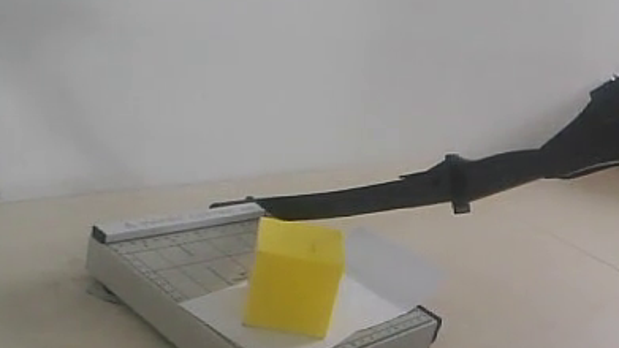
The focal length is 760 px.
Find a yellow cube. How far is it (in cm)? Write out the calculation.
Location: (296, 276)
Endpoints: (287, 330), (306, 223)
Size in pixels = √((306 - 287)² + (330 - 223)²) = 109 px
Real size ≈ 8.1 cm
Distance = focal length · real size / size in pixels = 760 · 8.1 / 109 = 56.5 cm
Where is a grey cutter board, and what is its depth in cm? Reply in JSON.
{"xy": [162, 261], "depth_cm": 58.9}
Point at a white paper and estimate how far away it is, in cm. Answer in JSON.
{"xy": [360, 309], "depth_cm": 59.7}
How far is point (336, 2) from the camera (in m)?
0.856
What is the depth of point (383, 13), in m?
0.920
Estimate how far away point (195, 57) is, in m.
0.759
